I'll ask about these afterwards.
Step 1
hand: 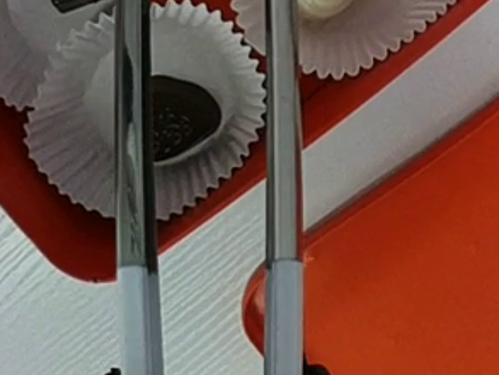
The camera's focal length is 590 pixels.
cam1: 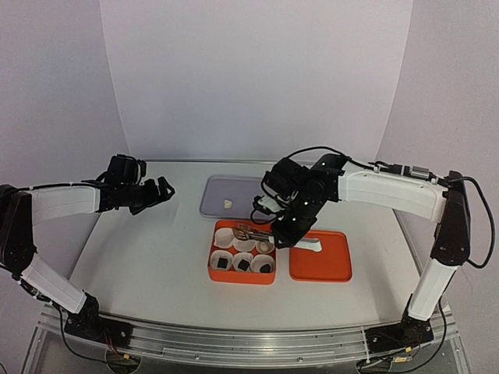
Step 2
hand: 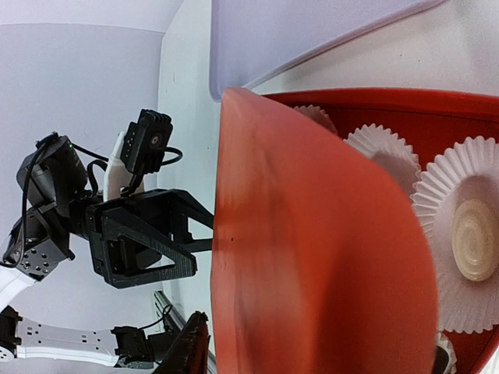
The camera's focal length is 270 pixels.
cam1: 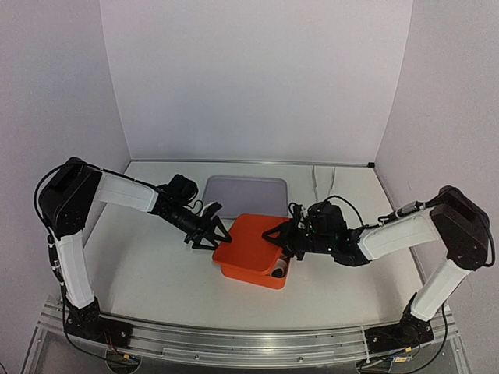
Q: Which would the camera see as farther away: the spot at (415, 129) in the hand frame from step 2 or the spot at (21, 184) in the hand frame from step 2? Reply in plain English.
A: It's the spot at (21, 184) in the hand frame from step 2.
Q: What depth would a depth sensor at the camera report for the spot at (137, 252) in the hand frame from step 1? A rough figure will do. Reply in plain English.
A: 8 cm, roughly.
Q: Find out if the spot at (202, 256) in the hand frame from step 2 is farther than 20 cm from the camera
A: Yes.
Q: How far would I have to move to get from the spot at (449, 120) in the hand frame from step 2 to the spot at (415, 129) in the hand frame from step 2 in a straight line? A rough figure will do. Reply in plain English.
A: Roughly 2 cm.
